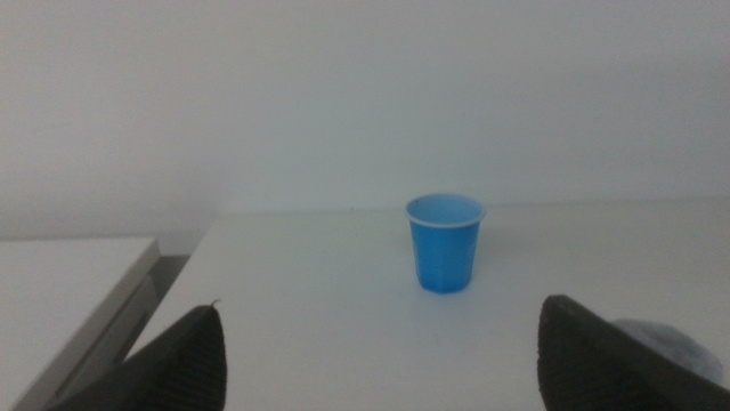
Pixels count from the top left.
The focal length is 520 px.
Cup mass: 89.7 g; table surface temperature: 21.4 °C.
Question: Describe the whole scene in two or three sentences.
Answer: A blue cup, wider at the top than at the bottom, stands on a pale, mostly empty table in front of a plain light wall. Two dark gripper fingers reach in from the bottom corners, and a rounded greyish item sits partly hidden behind the right one. At the left, across a dark gap, there is another pale flat surface.

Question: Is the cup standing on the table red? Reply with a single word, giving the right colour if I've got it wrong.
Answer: Blue

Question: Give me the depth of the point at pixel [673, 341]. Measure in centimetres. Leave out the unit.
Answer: 39

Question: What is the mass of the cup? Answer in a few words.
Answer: 89.7 g

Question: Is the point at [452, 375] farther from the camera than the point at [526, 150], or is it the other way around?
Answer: point at [526, 150]

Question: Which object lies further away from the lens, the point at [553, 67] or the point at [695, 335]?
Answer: point at [553, 67]

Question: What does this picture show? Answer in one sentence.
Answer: It shows a gripper's view of a pale tabletop with a blue cup on it and a plain wall behind.

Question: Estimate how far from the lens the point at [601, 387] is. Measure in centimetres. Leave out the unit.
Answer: 9

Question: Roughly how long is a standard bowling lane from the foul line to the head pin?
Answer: It is 60 feet long, or about 18.3 metres.

